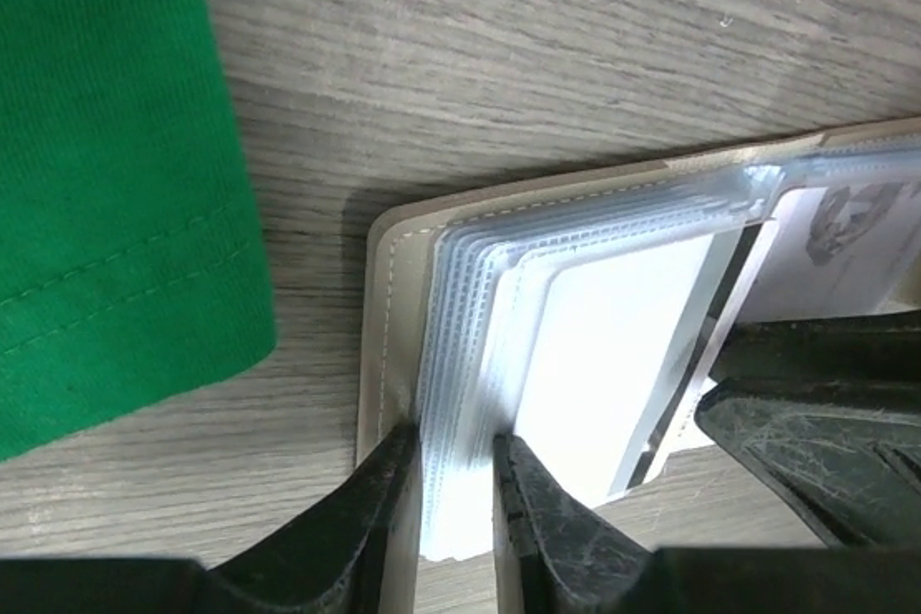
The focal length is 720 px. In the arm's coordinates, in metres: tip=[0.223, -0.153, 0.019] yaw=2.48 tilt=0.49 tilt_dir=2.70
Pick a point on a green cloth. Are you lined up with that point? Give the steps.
Green cloth: at (17, 274)
Where the gripper would land: (452, 440)
Error right in the picture ≈ -0.057 m
Error up in the picture ≈ 0.067 m
Picture right, in the arm's axes = (cos(yaw), sin(yaw)) = (cos(2.48), sin(2.48)) = (-0.789, 0.614)
Picture up, in the arm's axes = (-sin(yaw), cos(yaw)) = (-0.614, -0.789)
Move = error right · picture right + error up · picture up = -0.057 · (-0.789, 0.614) + 0.067 · (-0.614, -0.789) = (0.004, -0.088) m
New position = tip + move = (0.223, -0.153) + (0.004, -0.088) = (0.227, -0.241) m
Length of the move = √(0.004² + (-0.088)²) = 0.088 m
Lined up (within 0.02 m)? 0.088 ≥ 0.02, so no
